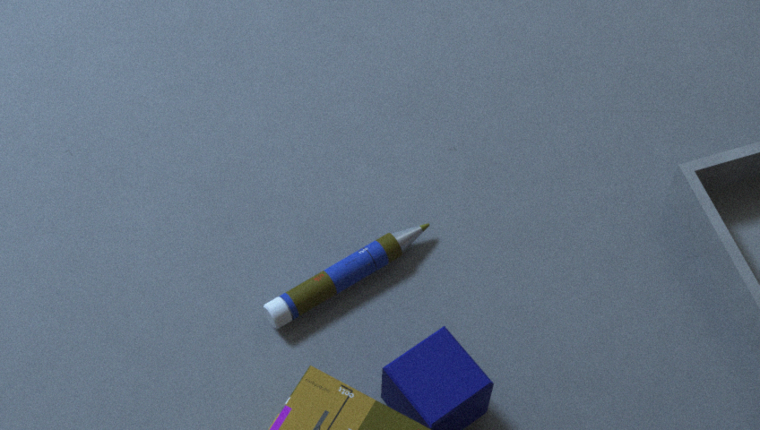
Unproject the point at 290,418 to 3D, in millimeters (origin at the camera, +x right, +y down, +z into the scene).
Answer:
(-43, 99, 575)

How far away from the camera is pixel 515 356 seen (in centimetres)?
63.8

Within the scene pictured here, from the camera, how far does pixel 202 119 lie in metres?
0.717

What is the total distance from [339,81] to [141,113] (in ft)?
0.402

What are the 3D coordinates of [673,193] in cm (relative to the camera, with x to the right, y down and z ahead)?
(16.9, -1.2, 68.5)

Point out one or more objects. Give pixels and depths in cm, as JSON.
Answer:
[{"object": "marker", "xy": [340, 276], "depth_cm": 64.6}]

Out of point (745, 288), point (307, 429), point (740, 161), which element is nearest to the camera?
point (307, 429)

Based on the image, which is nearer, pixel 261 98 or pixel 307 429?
pixel 307 429

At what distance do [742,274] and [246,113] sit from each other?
0.995ft

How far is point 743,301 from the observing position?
0.637 meters

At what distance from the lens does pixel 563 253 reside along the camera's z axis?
67.3 cm

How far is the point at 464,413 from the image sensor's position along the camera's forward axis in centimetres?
59.4

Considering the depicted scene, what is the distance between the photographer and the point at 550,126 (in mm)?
719

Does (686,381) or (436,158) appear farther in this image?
(436,158)

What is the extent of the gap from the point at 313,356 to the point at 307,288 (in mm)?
37

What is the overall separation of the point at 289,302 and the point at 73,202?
0.147m

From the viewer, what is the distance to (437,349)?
59.6 centimetres

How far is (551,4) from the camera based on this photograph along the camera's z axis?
77.1 centimetres
